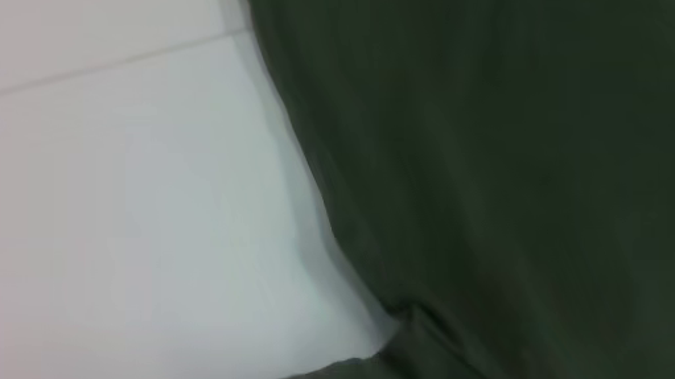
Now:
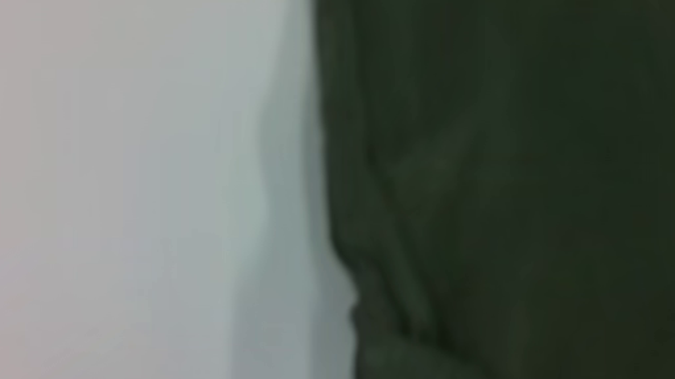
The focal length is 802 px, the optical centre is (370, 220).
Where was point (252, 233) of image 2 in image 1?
[320, 328]
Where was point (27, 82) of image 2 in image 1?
[133, 276]
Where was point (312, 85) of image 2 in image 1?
[324, 205]
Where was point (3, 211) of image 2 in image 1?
[152, 372]
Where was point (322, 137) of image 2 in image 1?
[344, 242]
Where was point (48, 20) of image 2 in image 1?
[129, 226]
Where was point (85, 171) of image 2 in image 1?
[194, 324]
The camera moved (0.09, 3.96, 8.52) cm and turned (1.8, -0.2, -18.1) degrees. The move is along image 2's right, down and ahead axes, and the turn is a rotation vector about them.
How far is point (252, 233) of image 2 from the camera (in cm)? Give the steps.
Same point in image 1: (320, 328)
Lens distortion: small
Without the rotation = (320, 328) rotated by (-1.8, 0.2, 18.1) degrees = (287, 333)
Disparity in y = 333 - 233 = 100 px
Pixels from centre = 333 - 220 = 113 px
Depth = (focal length * move down - pixels from centre * move ahead) / disparity = (802 * 3.96 - 113 * 8.52) / 100 = (3175.92 - 962.76) / 100 = 2213.16 / 100 = 22.1 cm
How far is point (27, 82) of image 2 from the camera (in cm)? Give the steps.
Same point in image 1: (133, 276)
Lens distortion: small
Without the rotation = (133, 276) rotated by (-1.8, 0.2, 18.1) degrees = (126, 225)
Disparity in y = 225 - 82 = 143 px
Pixels from centre = 225 - 220 = 5 px
Depth = (focal length * move down - pixels from centre * move ahead) / disparity = (802 * 3.96 - 5 * 8.52) / 143 = (3175.92 - 42.6) / 143 = 3133.32 / 143 = 21.9 cm
